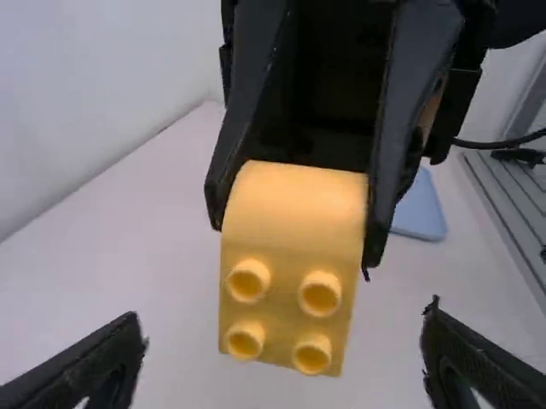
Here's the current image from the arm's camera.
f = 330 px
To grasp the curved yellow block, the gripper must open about 3.2 cm.
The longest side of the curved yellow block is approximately 5.1 cm.
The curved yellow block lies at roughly 7.6 cm from the camera.
